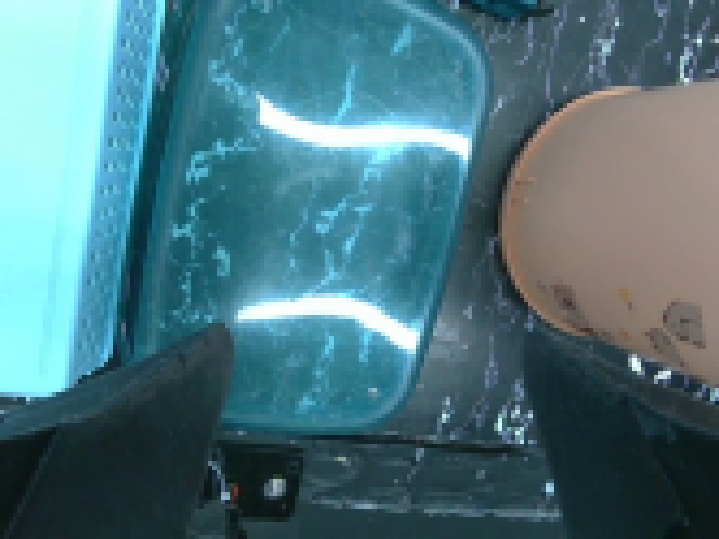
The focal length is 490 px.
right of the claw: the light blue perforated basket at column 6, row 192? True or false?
False

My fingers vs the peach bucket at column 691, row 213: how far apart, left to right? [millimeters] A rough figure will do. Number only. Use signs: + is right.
+177

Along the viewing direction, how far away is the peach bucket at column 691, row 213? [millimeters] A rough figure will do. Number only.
273

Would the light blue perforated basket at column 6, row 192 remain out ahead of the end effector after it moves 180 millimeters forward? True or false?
False

